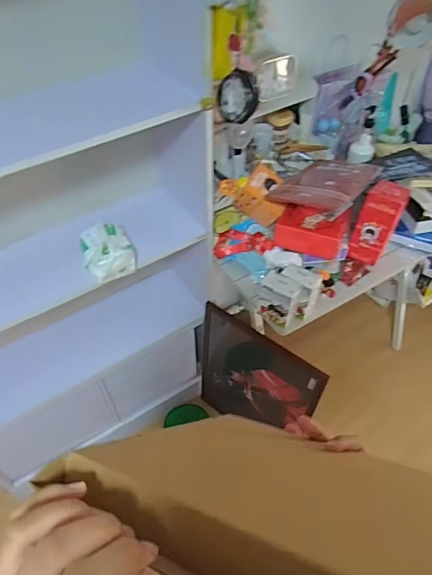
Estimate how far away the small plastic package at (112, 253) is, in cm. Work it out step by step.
Edges: (97, 223), (117, 278)
True span ~ 13.2 cm
Span in the image = sqrt((117 - 97)**2 + (278 - 223)**2) = 59 px
Focal length ~ 420 px
Depth = focal length * true span / span in the image = 420 * 13.2 / 59 = 94.0 cm
